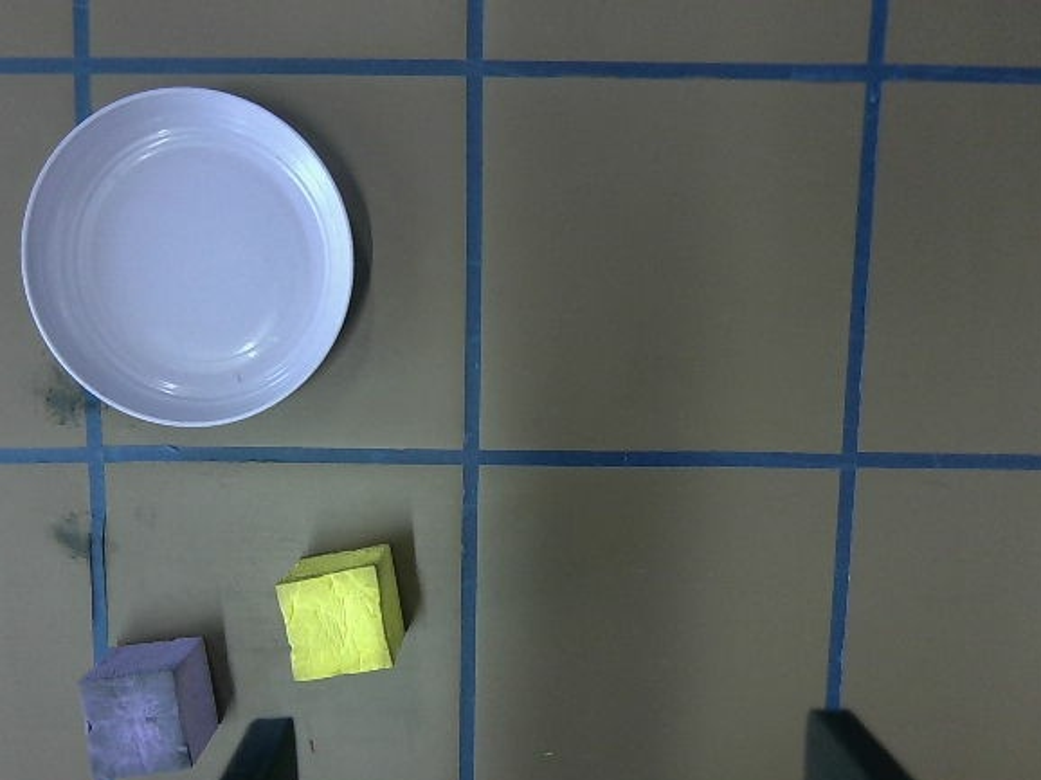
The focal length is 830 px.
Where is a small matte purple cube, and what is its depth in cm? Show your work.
Location: (148, 698)
Edges: (140, 643), (158, 772)
Size in pixels = √((158 − 140)² + (772 − 643)²) = 130 px
Physical size ≈ 8.0 cm
Distance from the camera = focal length × physical size / size in pixels = 830 × 8.0 / 130 = 51.1 cm
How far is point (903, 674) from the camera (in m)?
0.544
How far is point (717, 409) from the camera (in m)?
0.528
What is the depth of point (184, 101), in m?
0.491
